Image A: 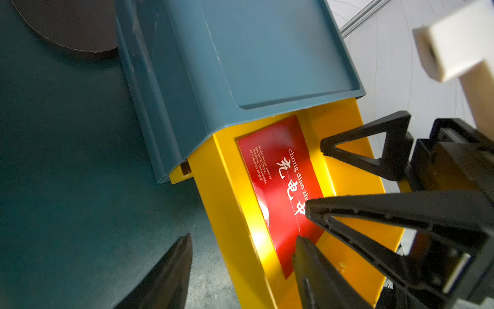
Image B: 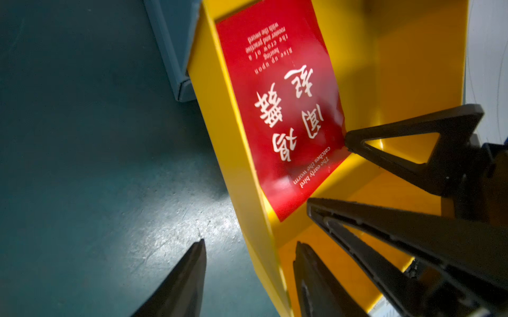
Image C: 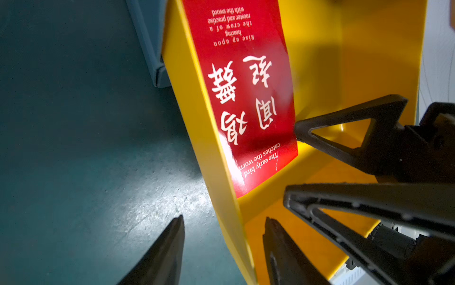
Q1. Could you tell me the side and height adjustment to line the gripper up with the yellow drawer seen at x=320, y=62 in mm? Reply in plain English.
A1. Before approaching the yellow drawer seen at x=320, y=62, the arm must first move 96 mm to the right and 79 mm up.

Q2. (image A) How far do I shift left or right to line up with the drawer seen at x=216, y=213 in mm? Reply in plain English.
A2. Compared with the fingertips, the drawer seen at x=216, y=213 sits off to the side by 19 mm to the left.

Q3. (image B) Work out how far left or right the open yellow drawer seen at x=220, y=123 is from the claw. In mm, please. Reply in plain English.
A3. The arm's lateral step to align the jaws with the open yellow drawer seen at x=220, y=123 is 15 mm to the left.

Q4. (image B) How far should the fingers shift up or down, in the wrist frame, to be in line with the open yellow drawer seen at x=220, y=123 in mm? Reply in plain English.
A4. The TCP, moving up or down in the tool frame to center on the open yellow drawer seen at x=220, y=123, needs to go 62 mm up.

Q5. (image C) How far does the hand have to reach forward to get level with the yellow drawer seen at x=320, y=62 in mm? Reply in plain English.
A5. The forward distance from the fingertips along the tool axis to the yellow drawer seen at x=320, y=62 is 113 mm.

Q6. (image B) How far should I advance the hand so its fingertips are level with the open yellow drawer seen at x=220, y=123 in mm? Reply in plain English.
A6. Measured along the approach axis, the fingertips are short of the open yellow drawer seen at x=220, y=123 by 18 mm.

